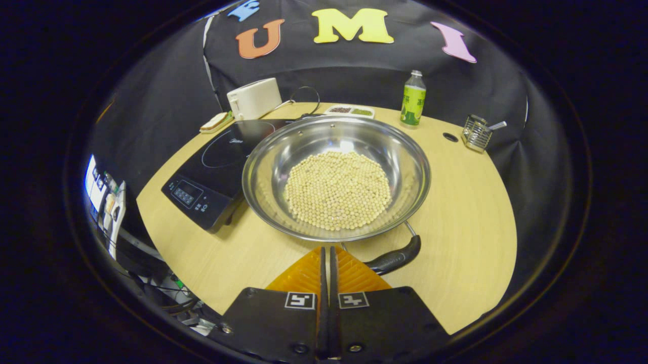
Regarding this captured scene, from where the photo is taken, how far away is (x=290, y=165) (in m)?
0.29

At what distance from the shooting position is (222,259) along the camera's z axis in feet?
0.63

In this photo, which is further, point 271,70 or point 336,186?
point 271,70

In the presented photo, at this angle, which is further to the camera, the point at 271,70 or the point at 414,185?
the point at 271,70

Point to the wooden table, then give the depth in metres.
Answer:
(455, 212), 0.219 metres

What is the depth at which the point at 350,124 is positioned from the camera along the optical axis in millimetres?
294

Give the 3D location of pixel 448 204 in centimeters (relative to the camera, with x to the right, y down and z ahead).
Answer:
(22.3, 3.8, 23.4)

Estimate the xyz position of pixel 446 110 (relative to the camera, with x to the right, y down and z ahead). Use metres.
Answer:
(0.554, -0.393, 0.512)

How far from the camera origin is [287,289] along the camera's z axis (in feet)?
0.26

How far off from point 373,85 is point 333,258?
0.76 meters

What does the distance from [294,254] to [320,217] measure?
0.235 feet

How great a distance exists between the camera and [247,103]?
0.46 meters

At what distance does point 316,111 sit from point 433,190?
50.0cm

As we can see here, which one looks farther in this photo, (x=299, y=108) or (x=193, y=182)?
(x=299, y=108)

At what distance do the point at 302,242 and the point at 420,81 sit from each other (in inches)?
20.43

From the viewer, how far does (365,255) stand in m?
0.20

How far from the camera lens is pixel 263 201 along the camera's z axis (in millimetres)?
211

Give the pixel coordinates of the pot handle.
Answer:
(394, 259)

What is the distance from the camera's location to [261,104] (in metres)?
0.52
